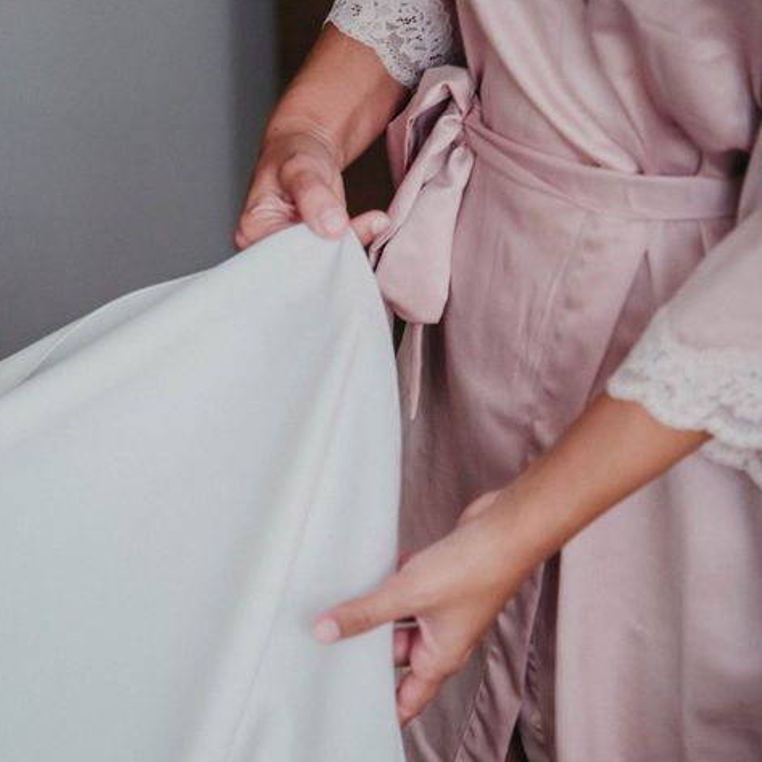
Length of the tied sash bow in feet? Return JSON.
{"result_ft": 0.8}
